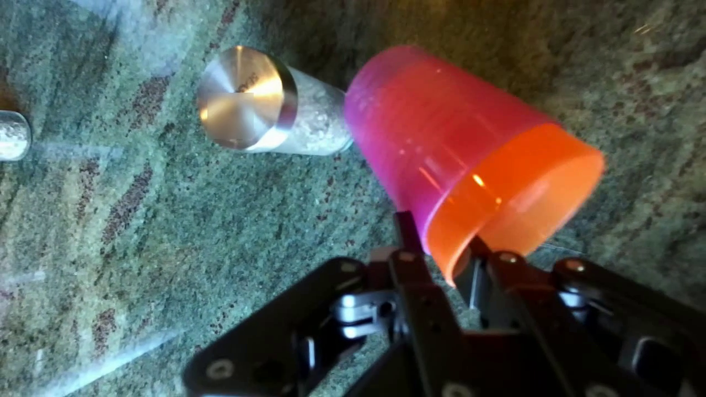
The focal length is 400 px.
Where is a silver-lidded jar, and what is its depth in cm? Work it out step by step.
Pixel: (271, 109)
Edge pixels: (273, 151), (276, 59)
Span in pixels = √((276 - 273)² + (151 - 59)²) = 92 px
Real span ≈ 3.8 cm
Distance = focal length × real span / span in pixels = 400 × 3.8 / 92 = 16.5 cm
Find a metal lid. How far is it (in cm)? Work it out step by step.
Pixel: (246, 97)
Edge pixels: (231, 148), (263, 52)
Span in pixels = √((263 - 231)² + (148 - 52)²) = 101 px
Real span ≈ 4.0 cm
Distance = focal length × real span / span in pixels = 400 × 4.0 / 101 = 15.8 cm
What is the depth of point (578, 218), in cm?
21.1
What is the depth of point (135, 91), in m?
0.311
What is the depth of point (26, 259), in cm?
37.1
